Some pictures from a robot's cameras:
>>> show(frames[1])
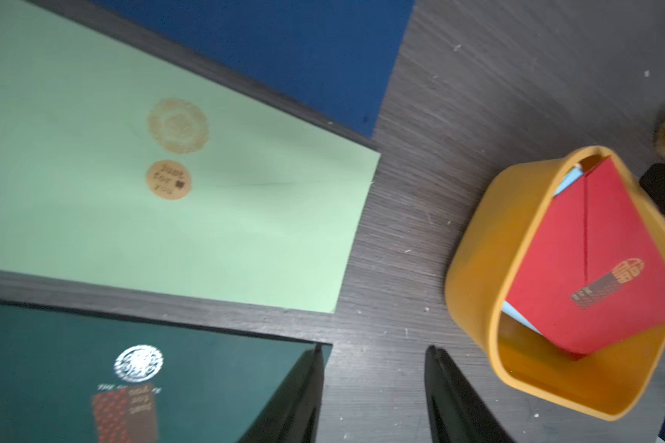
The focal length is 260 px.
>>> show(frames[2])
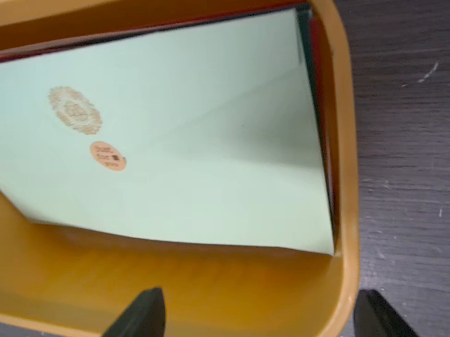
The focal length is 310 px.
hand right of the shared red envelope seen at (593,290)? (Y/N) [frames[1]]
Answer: N
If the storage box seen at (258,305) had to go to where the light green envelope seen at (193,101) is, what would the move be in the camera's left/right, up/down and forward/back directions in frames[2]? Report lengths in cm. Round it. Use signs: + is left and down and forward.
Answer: (3, -9, -3)
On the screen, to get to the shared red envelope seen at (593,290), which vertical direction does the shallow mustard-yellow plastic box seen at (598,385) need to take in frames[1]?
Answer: up
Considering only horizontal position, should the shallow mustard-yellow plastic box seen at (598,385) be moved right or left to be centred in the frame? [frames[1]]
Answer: left
